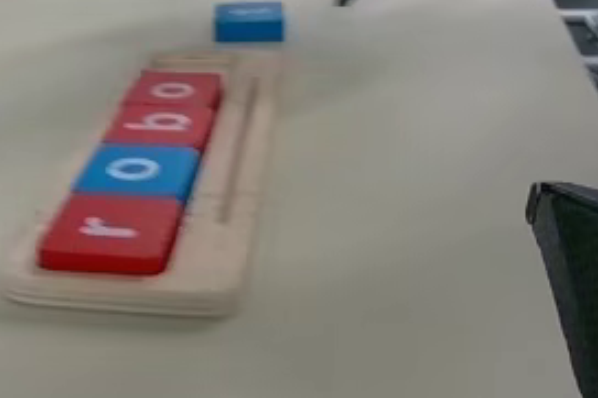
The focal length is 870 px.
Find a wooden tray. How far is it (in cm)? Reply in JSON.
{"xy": [203, 284], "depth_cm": 19.7}
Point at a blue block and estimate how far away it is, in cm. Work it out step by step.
Location: (119, 170)
Opposite edges: (88, 166), (193, 175)
Size in pixels = √((193 - 88)² + (175 - 166)²) = 105 px
True size ≈ 3.0 cm
Distance from the camera = focal length × true size / size in pixels = 870 × 3.0 / 105 = 24.9 cm
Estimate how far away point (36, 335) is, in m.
0.193
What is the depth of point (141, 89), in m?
0.294
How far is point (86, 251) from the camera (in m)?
0.203
